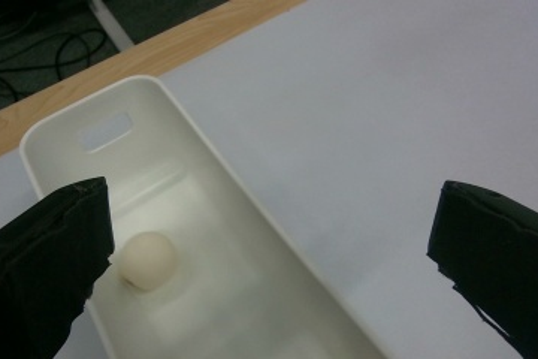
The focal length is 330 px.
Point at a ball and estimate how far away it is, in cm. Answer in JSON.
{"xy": [147, 261], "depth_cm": 24.5}
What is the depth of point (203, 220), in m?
0.266
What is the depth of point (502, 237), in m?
0.066
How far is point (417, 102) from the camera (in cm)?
31.4
